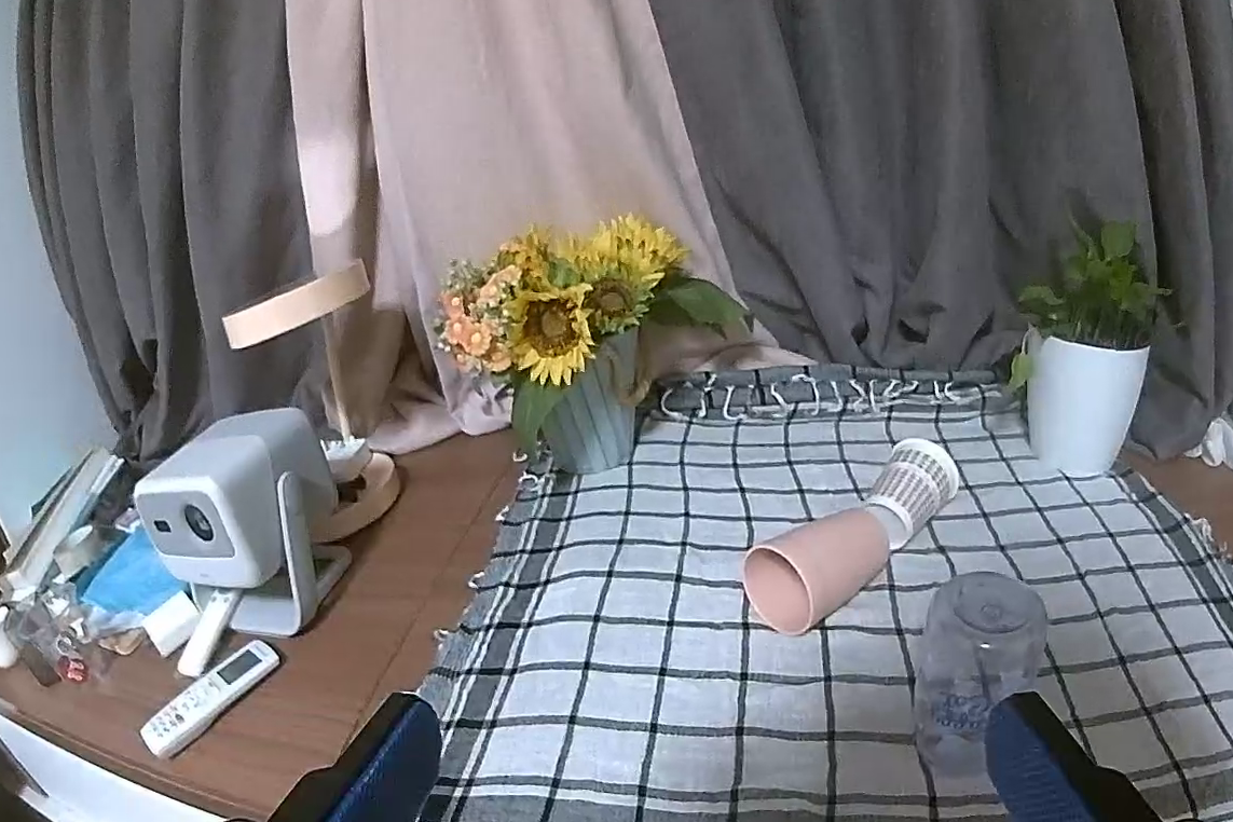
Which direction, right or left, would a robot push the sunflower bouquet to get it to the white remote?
left
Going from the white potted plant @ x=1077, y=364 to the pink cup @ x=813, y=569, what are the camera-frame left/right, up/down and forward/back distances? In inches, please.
11.6 in to the left, 7.5 in down, 4.5 in back
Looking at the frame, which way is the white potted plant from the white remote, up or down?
up
